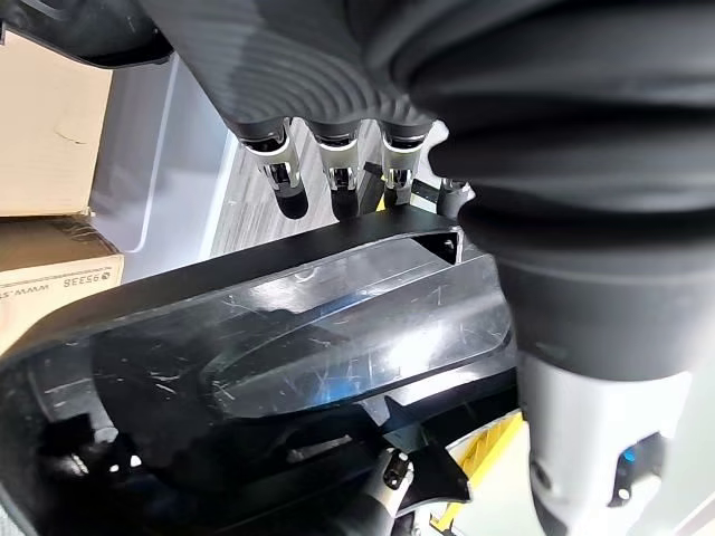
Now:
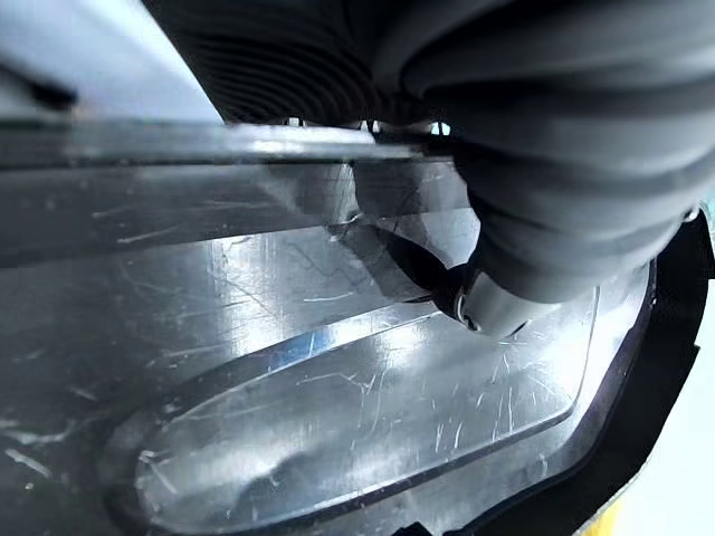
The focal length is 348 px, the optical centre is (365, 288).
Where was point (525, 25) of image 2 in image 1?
on the gripper
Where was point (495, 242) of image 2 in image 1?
on the gripper
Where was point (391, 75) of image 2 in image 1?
on the gripper
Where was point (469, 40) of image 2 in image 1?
on the gripper
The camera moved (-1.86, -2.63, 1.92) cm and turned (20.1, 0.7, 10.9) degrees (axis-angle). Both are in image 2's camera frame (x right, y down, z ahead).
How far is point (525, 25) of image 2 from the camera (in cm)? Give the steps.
Match in image 1: it moves with the camera, so can't triangulate
Depth by eye ~ 4.4 cm
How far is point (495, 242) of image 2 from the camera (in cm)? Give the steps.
Match in image 1: it moves with the camera, so can't triangulate
Depth by eye ~ 7.2 cm
